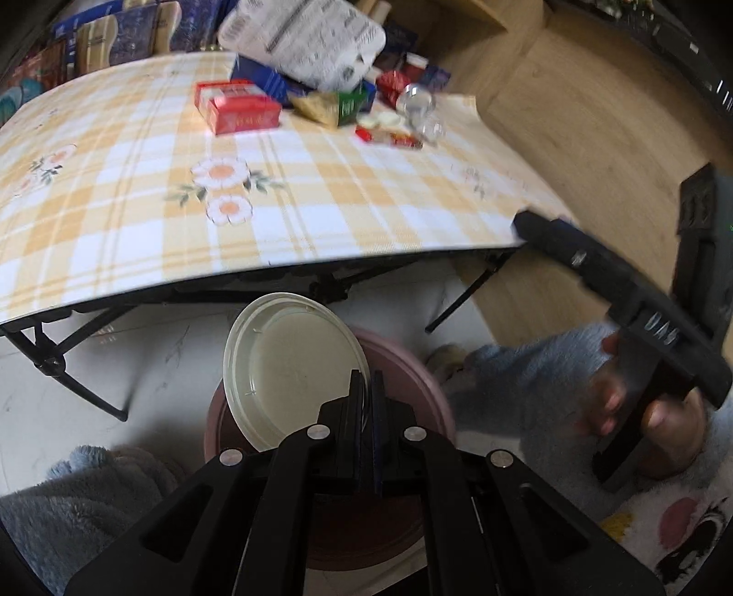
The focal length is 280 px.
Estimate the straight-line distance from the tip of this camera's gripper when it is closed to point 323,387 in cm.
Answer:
2.5

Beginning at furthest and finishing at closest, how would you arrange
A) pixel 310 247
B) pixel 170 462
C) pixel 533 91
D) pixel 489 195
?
pixel 533 91 → pixel 170 462 → pixel 489 195 → pixel 310 247

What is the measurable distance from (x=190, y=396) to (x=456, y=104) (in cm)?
103.7

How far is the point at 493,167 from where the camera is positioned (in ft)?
1.26

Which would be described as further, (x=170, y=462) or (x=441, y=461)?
(x=170, y=462)

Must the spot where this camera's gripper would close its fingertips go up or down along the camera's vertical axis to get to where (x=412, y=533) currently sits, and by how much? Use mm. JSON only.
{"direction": "down", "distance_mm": 200}

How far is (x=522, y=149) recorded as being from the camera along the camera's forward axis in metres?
0.66

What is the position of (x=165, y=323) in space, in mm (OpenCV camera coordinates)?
(-455, 44, 529)

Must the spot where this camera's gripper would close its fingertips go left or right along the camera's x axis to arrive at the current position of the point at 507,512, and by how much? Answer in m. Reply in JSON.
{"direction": "right", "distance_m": 0.032}

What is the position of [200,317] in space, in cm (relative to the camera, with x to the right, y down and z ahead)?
(-37.9, 3.0, 57.5)

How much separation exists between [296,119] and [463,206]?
7.17 inches

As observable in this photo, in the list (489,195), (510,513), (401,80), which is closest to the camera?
(510,513)

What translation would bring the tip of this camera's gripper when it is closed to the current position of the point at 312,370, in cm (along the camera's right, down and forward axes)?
(-2.7, 0.0, 1.5)

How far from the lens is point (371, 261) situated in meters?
0.16

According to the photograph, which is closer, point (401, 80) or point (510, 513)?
point (510, 513)

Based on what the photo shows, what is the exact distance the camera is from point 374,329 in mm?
746

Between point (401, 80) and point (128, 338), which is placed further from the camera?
point (128, 338)

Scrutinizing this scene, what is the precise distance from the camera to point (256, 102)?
0.17 meters

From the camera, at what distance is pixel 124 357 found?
445 millimetres

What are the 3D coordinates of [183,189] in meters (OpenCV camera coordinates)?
(-0.106, -0.068, 0.131)

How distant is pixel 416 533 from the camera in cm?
21.4

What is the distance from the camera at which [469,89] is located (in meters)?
0.64

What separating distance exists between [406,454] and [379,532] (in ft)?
0.86

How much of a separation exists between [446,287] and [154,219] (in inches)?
36.41

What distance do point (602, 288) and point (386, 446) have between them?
11.2 cm

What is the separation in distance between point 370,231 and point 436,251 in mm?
51

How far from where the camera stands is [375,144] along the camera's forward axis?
24.8 cm
